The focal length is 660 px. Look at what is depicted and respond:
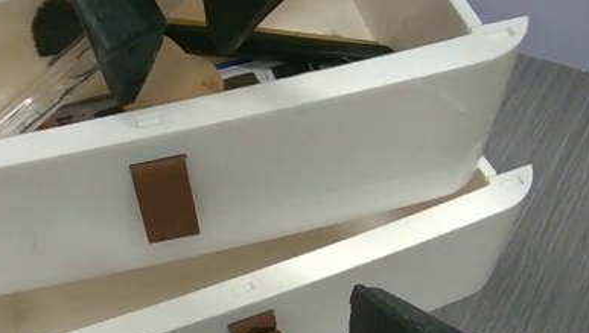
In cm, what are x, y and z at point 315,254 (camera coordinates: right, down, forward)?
(0.8, 3.7, 27.7)

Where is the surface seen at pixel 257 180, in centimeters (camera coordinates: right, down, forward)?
(-1.4, 0.5, 24.4)

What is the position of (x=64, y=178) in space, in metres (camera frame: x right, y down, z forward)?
(-0.080, 0.004, 0.219)

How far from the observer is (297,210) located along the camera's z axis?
264 mm

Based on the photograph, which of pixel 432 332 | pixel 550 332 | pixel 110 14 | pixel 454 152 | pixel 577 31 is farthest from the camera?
pixel 577 31

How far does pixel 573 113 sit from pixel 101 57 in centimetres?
42.0

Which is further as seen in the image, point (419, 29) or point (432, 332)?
point (419, 29)

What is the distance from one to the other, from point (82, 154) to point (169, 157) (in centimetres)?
3.0

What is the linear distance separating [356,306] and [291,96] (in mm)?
96

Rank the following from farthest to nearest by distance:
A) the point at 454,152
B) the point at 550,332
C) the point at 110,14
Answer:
the point at 550,332 → the point at 454,152 → the point at 110,14

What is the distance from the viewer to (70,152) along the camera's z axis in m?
0.21

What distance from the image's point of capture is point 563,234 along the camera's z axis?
457mm

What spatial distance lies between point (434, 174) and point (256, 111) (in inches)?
3.54

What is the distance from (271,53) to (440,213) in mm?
108

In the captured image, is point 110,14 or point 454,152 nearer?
point 110,14

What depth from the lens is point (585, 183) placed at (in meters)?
0.48

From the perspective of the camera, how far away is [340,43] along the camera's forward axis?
0.32 m

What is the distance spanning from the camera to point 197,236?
25.4cm

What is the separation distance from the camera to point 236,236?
10.28 inches

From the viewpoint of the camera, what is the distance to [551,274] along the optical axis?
437mm

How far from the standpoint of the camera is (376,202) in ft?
0.92

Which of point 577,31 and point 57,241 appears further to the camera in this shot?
point 577,31
